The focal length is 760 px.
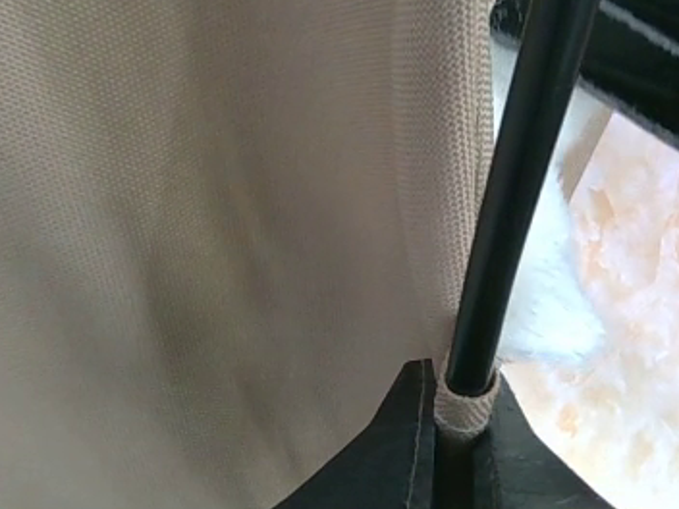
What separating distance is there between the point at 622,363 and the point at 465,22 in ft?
1.035

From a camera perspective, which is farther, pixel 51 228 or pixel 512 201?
pixel 51 228

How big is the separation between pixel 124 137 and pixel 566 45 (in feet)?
0.389

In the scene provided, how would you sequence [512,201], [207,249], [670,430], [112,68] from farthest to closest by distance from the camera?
[670,430] > [207,249] > [112,68] > [512,201]

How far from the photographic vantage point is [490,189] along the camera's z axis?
0.083 m

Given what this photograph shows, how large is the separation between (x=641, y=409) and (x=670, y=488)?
4.5cm

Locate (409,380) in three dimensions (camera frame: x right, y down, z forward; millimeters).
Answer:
(12, 22, 131)

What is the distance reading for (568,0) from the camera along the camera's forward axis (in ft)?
0.235

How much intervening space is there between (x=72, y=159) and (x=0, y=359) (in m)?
0.051

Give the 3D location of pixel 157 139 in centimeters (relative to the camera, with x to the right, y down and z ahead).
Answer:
(-3.9, -2.5, 17.4)

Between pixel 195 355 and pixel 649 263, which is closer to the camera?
pixel 195 355

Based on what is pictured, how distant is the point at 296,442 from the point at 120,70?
9.2 centimetres

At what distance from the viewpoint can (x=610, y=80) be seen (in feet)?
0.654

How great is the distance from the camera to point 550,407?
13.58 inches

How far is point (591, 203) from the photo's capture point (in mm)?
376

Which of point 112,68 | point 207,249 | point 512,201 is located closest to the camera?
point 512,201

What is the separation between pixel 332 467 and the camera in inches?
3.70

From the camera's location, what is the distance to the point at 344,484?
0.087 metres

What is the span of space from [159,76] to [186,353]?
65 mm

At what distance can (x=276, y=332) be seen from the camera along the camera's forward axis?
18.1 centimetres

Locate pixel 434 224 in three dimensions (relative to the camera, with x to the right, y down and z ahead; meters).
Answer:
(0.013, -0.004, 0.102)

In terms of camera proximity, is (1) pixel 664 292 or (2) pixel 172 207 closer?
(2) pixel 172 207

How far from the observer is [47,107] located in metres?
0.162
